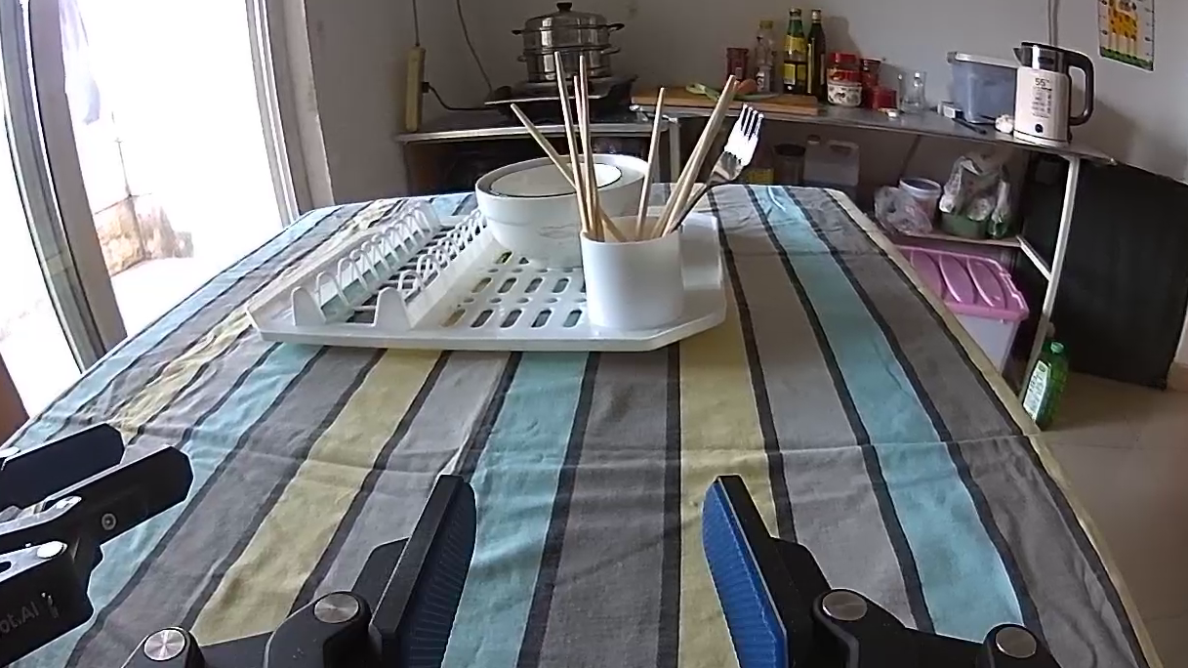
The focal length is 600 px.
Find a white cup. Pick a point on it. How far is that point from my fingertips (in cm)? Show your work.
Where the fingertips would meet: at (589, 507), depth: about 12.9 cm
White cup: at (634, 287), depth: about 38.1 cm
Forward = object depth - fingertip depth = 38.1 - 12.9 = 25.2 cm
Right of the fingertips: about 3.1 cm
Down from the fingertips: about -7.1 cm
Distance = sqrt(forward^2 + right^2 + down^2) = sqrt(25.2^2 + 3.1^2 + (-7.1)^2) = 26.4 cm
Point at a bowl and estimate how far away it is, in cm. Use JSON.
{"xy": [526, 203], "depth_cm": 45.7}
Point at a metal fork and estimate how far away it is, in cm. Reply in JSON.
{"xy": [737, 154], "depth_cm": 35.4}
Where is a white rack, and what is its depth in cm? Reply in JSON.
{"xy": [520, 309], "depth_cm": 44.6}
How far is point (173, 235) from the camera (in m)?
2.833
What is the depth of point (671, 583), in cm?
22.9
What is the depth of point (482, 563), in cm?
24.2
